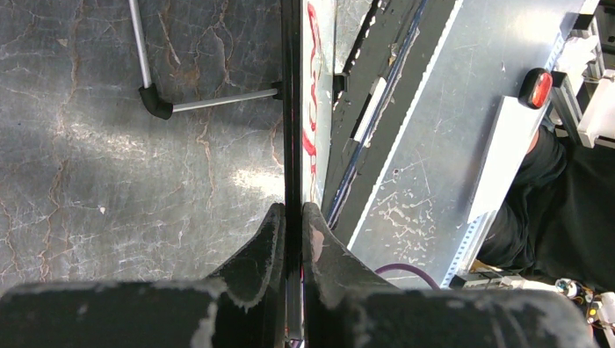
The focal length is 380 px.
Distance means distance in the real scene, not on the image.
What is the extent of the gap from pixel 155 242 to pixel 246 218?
80 millimetres

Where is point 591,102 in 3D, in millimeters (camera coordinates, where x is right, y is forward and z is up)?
(662, 886, 167)

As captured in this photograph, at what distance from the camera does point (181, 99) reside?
25.4 cm

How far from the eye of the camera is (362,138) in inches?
15.81

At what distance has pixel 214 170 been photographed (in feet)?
0.963

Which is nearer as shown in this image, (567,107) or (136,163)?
(136,163)

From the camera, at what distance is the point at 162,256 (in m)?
0.290

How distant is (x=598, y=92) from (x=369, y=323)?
43.55 inches

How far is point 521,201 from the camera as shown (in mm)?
1007

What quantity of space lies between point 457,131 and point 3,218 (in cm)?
51.4

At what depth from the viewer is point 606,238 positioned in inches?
35.59

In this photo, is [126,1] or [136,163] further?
[136,163]

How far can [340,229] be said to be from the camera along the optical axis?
432 millimetres

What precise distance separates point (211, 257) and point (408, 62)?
283mm

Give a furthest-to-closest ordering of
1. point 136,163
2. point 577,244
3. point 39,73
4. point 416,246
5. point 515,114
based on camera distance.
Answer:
point 577,244, point 515,114, point 416,246, point 136,163, point 39,73

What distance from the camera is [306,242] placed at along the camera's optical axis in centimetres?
10.3

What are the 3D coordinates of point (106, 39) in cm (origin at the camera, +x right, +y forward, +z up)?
(-11.5, 21.2, 7.7)

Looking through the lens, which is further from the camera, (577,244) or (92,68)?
(577,244)

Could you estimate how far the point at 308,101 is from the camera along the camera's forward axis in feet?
0.395

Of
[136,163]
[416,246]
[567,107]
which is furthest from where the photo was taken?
[567,107]

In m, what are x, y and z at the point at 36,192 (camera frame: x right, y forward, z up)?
(-0.159, 0.217, -0.011)

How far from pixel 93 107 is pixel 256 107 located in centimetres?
11.7

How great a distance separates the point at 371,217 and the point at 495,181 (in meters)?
0.346
